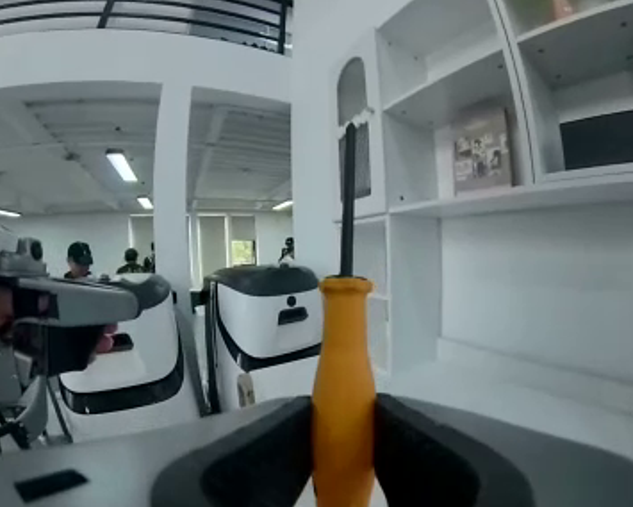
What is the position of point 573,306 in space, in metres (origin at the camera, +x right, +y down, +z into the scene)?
(0.624, 0.124, 0.482)

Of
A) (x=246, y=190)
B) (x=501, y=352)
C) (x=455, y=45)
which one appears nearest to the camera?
(x=501, y=352)

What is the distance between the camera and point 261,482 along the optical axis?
69 millimetres

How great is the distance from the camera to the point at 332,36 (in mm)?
1447

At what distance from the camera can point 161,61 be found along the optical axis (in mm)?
1588

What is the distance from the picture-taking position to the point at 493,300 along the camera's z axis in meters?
0.687

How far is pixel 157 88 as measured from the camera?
1655 mm

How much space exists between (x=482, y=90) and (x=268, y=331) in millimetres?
1193

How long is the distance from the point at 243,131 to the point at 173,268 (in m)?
1.776

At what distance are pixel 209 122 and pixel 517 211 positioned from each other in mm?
2709

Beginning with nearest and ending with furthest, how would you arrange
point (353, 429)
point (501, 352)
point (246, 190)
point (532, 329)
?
point (353, 429) < point (532, 329) < point (501, 352) < point (246, 190)

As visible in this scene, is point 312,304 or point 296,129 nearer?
point 312,304

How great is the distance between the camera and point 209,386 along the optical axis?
58.46 inches

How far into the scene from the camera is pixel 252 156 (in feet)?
11.148

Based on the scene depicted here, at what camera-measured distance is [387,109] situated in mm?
739

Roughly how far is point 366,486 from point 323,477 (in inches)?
0.77

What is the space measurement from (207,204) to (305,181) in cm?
301.4

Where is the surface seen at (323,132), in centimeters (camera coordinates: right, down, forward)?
(3.4, -72.4, 155.2)

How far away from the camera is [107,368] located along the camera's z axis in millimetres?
849

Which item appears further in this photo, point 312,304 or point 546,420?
point 312,304

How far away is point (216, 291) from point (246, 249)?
3238 mm

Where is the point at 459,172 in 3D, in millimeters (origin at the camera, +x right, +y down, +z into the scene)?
(402, -237, 690)
